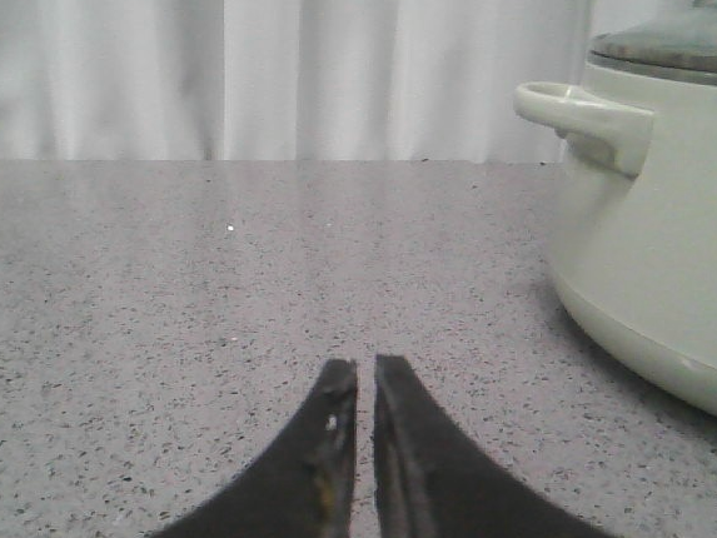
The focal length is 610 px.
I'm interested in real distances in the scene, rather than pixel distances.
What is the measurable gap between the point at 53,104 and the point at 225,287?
398 mm

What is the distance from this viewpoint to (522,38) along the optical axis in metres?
0.61

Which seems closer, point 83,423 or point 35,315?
point 83,423

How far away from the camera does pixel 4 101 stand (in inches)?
25.13

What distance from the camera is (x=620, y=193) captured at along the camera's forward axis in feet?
0.81

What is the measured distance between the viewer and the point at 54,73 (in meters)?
0.63

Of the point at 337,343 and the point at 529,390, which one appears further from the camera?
the point at 337,343

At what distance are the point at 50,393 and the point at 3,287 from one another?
0.13m

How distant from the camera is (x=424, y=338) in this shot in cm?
32.3

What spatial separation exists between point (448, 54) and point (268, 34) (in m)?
0.18

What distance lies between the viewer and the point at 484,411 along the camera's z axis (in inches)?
10.49

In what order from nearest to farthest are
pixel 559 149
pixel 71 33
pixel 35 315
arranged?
1. pixel 35 315
2. pixel 71 33
3. pixel 559 149

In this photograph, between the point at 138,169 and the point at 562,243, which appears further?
the point at 138,169

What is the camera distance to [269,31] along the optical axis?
61.3 cm

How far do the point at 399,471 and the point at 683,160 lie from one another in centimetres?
19.0

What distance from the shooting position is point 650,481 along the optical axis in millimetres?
231

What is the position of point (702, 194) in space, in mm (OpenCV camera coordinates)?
(122, -26, 219)

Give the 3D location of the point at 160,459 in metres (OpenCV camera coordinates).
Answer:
(-0.075, 0.072, 0.238)

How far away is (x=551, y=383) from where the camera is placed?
0.29 meters

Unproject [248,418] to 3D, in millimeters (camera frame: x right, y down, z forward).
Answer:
(-46, 62, 261)

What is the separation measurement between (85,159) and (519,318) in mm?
517

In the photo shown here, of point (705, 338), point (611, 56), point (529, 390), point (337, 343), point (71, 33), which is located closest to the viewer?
point (705, 338)

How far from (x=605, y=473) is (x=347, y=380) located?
6.73 inches
